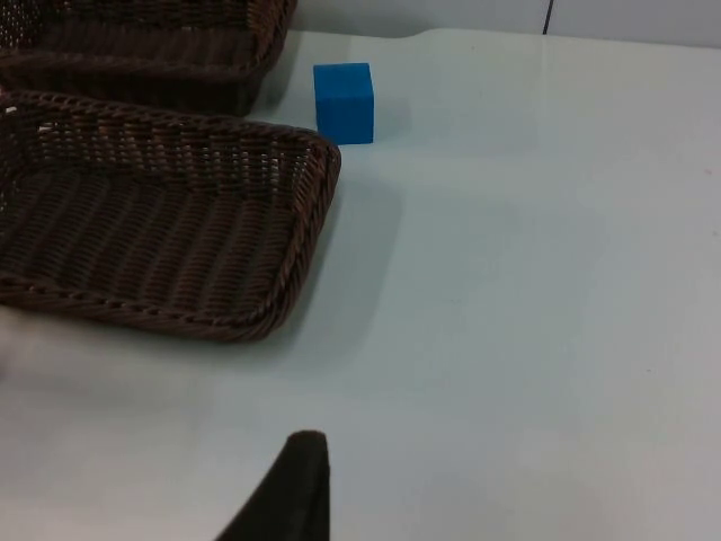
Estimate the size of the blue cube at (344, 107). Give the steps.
Physical size ~ 6.6 cm
Opposite edges: (342, 65), (346, 143)
Size in the image = sqrt((346 - 342)**2 + (143 - 65)**2) = 78 px
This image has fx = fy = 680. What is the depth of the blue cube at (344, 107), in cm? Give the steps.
Depth = focal length * physical size / size in the image = 680 * 6.6 / 78 = 57.5 cm
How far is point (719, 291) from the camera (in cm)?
49.7
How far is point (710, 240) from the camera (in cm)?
52.9
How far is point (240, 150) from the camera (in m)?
0.52
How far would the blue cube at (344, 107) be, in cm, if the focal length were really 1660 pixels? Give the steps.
Depth = focal length * physical size / size in the image = 1660 * 6.6 / 78 = 140.5 cm
